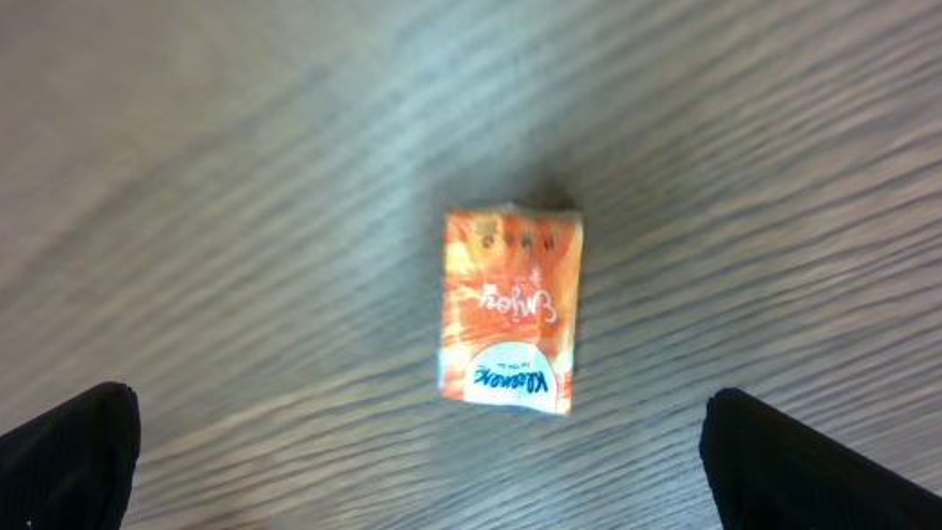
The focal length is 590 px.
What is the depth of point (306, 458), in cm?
26.7
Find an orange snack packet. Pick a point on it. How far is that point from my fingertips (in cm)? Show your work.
Where the fingertips would meet: at (423, 417), depth ≈ 9.5 cm
Orange snack packet: at (512, 252), depth ≈ 21.5 cm
Forward = object depth − fingertip depth = 21.5 − 9.5 = 12.0 cm
Right of the fingertips ≈ 3.2 cm
Down from the fingertips ≈ -1.6 cm
Distance = √(forward² + right² + down²) = √(12.0² + 3.2² + (-1.6)²) = 12.5 cm
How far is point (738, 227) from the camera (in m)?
0.23
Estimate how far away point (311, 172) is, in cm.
25.0
